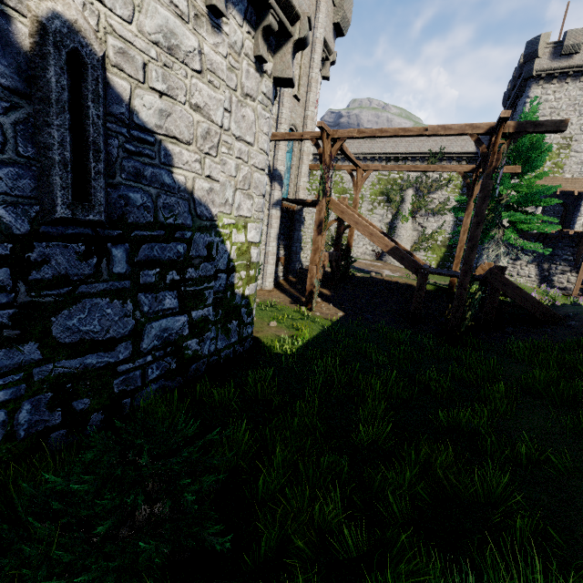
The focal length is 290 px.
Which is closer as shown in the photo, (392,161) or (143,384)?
(143,384)

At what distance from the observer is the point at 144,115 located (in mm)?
4496

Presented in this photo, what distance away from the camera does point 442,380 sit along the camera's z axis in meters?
7.36

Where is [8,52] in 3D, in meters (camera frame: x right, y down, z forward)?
(-2.98, -2.52, 3.07)

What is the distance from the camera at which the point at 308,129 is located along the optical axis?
56.0ft

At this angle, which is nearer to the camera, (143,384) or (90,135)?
(90,135)

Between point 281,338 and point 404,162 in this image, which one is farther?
point 404,162

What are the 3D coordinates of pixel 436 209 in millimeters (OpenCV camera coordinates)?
(17539, -9842, 35188)

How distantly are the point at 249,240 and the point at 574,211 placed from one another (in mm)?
36081

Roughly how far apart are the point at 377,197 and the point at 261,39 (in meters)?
34.8

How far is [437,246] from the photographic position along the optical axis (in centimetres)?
3600

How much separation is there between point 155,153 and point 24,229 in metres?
2.22

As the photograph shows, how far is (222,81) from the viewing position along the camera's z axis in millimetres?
5781

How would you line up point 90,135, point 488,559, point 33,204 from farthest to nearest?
point 90,135
point 33,204
point 488,559

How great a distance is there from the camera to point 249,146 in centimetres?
689

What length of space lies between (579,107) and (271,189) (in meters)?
32.0

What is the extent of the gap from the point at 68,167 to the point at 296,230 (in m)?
15.1

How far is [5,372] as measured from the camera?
3.55 metres

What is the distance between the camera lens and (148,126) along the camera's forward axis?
181 inches

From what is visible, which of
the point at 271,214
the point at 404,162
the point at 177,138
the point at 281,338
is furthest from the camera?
the point at 404,162

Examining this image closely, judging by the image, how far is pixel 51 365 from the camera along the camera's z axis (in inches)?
157

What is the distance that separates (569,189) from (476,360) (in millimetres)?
29684

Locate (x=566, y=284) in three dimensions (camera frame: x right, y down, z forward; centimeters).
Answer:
(2668, -66, 2831)
